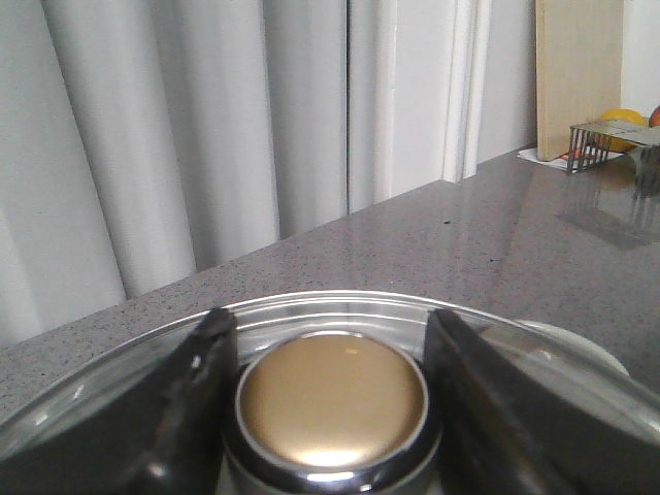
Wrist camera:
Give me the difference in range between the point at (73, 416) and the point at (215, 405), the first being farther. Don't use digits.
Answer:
Ten centimetres
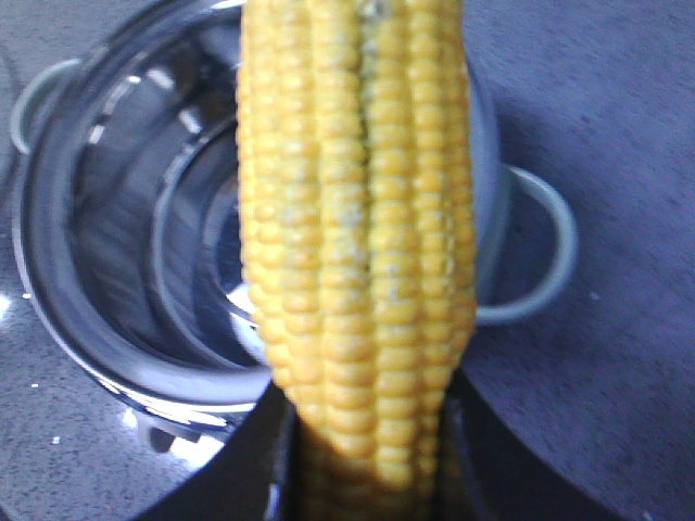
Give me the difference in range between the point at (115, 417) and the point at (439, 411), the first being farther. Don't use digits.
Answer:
Twenty-eight centimetres
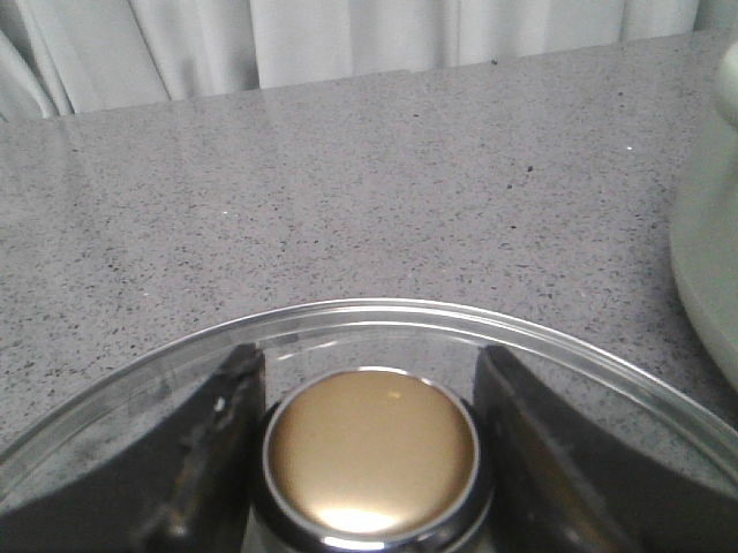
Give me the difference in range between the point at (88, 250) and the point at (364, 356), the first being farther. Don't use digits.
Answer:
Seven centimetres
